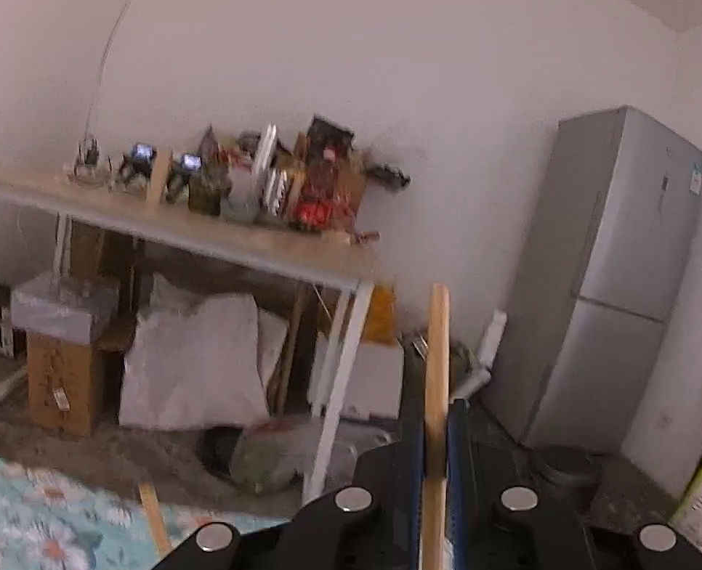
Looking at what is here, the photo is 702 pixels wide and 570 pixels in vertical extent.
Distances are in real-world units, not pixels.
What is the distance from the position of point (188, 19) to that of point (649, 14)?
279.7 cm

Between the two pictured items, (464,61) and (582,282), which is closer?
(582,282)

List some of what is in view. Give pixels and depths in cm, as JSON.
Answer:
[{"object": "cluttered white table", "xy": [179, 228], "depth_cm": 92.0}, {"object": "grey fridge", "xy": [607, 277], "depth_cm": 167.2}, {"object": "wooden chopstick", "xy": [434, 532], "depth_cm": 10.5}]

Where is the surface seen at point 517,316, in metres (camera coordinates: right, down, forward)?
(0.824, 0.153, 2.109)

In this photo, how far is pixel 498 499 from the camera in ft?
0.248

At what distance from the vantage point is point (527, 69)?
2097mm

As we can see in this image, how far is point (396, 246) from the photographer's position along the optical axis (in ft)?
7.163

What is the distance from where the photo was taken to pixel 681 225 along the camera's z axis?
1.652 metres

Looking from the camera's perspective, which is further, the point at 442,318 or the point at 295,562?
the point at 442,318

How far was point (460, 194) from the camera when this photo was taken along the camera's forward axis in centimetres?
217.7

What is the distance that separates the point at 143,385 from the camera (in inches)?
50.72

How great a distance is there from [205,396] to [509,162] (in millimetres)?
1822

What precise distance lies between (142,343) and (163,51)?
1622 millimetres

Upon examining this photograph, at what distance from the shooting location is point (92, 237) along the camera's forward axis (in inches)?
61.13

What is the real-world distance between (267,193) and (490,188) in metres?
1.321

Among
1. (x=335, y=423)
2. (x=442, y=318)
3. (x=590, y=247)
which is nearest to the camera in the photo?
(x=442, y=318)

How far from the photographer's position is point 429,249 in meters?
2.201

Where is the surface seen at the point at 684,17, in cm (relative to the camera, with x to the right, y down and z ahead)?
(199.9, -179.1, 187.1)
